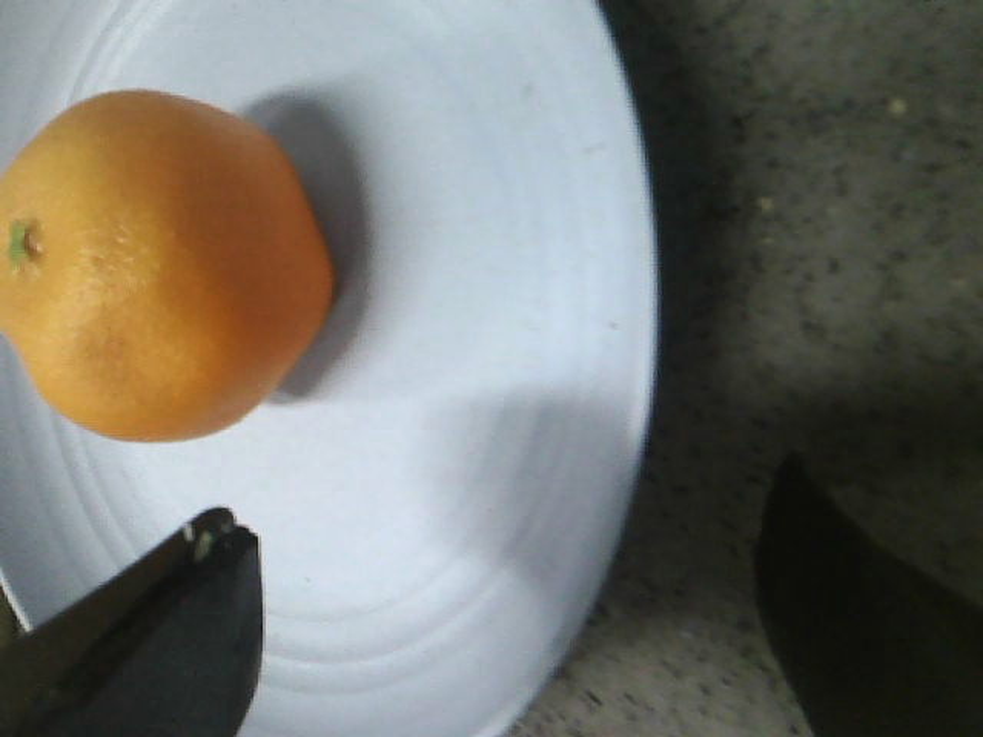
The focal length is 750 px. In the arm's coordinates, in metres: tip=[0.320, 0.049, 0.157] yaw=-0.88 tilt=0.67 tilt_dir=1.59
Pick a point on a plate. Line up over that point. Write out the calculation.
Plate: at (432, 482)
Going straight down, the gripper lands at: (563, 534)
Offset right in the image ≈ -0.044 m
Offset up in the image ≈ 0.003 m
Image right, in the arm's axes = (cos(yaw), sin(yaw)) = (cos(-0.88), sin(-0.88)) = (0.637, -0.771)
Image up, in the arm's axes = (-sin(yaw), cos(yaw)) = (0.771, 0.637)
Move = offset right × image right + offset up × image up = -0.044 × (0.637, -0.771) + 0.003 × (0.771, 0.637) = (-0.026, 0.036) m
Target = tip + move = (0.320, 0.049) + (-0.026, 0.036) = (0.294, 0.085) m
Distance to move = √((-0.026)² + 0.036²) = 0.044 m
Already lined up (within 0.02 m)? 0.044 ≥ 0.02, so no
